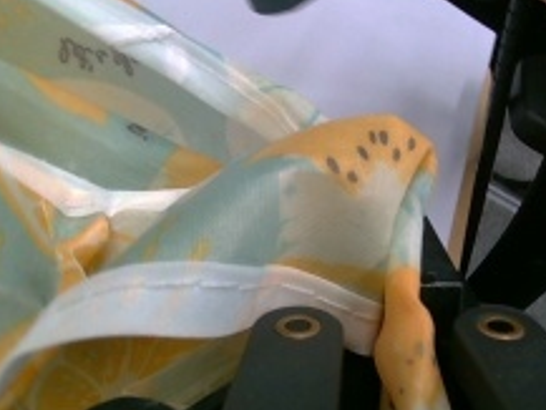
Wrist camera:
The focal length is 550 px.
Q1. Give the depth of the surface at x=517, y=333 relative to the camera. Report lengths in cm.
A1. 7.2

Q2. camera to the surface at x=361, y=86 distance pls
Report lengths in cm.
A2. 34.6

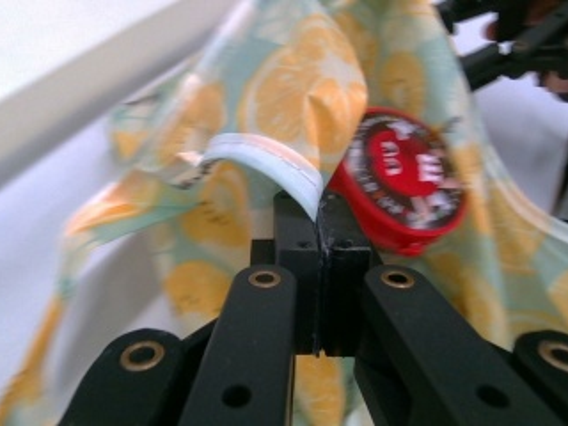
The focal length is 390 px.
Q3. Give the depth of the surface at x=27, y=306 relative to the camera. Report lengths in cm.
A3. 15.7

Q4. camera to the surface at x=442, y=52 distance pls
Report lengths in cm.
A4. 17.3

